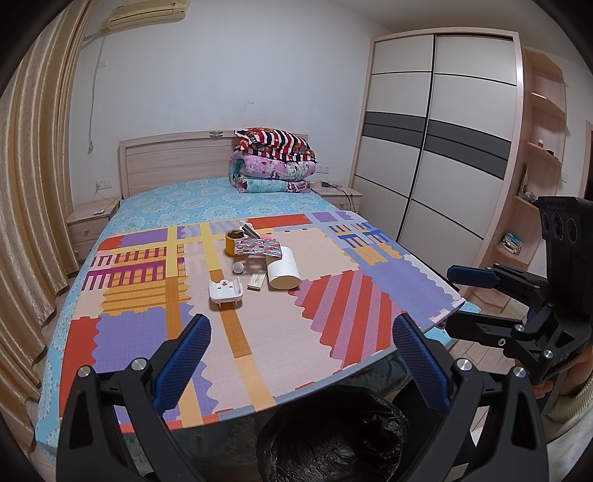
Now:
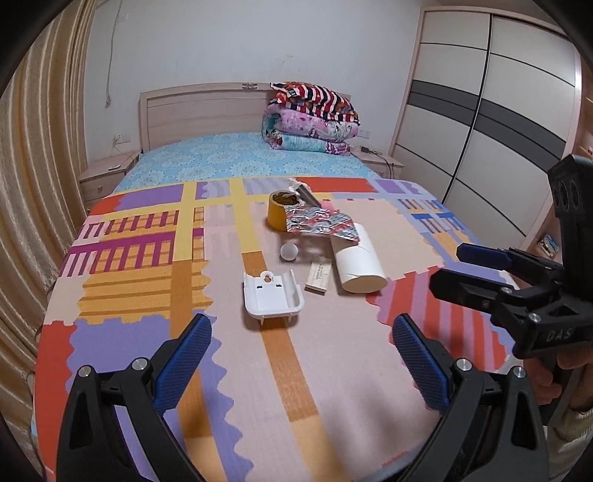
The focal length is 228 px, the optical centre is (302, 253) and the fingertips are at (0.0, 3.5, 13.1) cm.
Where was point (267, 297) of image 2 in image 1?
[223, 292]
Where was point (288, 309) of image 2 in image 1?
[233, 296]
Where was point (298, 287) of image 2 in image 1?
[241, 285]
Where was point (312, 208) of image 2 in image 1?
[252, 239]
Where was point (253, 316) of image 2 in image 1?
[214, 301]
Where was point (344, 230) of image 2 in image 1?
[272, 251]
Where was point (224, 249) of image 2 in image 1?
[198, 269]
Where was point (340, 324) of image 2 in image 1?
[268, 306]
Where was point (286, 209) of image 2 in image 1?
[235, 241]
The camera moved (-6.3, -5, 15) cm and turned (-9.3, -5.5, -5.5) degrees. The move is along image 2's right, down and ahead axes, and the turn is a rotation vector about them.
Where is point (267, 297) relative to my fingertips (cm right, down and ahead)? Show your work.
Same point in image 1: (223, 292)
Lens distortion: small
Corrected for the turn = (223, 292) rotated by (9.3, 5.5, 5.5) degrees = (246, 248)
Disparity in y = 248 − 297 = -49 px
Pixels from centre = 248 − 253 = -5 px
Depth = (focal length × move down − pixels from centre × move ahead) ÷ disparity = (228 × (-5) − (-5) × 15) ÷ (-49) = (-1140 − (-75)) ÷ (-49) = -1065 ÷ (-49) = 21.7 cm
Right of the camera = (x − centre x) × depth ÷ focal length = (267 − 302) × 21.7 ÷ 228 = -3.3 cm
Down from the camera = (y − centre y) × depth ÷ focal length = (297 − 253) × 21.7 ÷ 228 = 4.2 cm
From the fingertips = (right, down, depth) − fingertips = (-3.3, 4.2, 21.7) − (0.0, 3.5, 13.1) = (-3.3, 0.7, 8.6) cm
Between the fingers? no
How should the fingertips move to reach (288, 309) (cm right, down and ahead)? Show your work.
Same point in image 1: (233, 296)
Lens distortion: small
Corrected for the turn = (233, 296) rotated by (9.3, 5.5, 5.5) degrees = (255, 252)
Disparity in y = 252 − 309 = -57 px
Pixels from centre = 252 − 253 = -1 px
Depth = (focal length × move down − pixels from centre × move ahead) ÷ disparity = (228 × (-5) − (-1) × 15) ÷ (-57) = (-1140 − (-15)) ÷ (-57) = -1125 ÷ (-57) = 19.7 cm
Right of the camera = (x − centre x) × depth ÷ focal length = (288 − 302) × 19.7 ÷ 228 = -1.2 cm
Down from the camera = (y − centre y) × depth ÷ focal length = (309 − 253) × 19.7 ÷ 228 = 4.8 cm
From the fingertips = (right, down, depth) − fingertips = (-1.2, 4.8, 19.7) − (0.0, 3.5, 13.1) = (-1.2, 1.3, 6.6) cm
Between the fingers? no
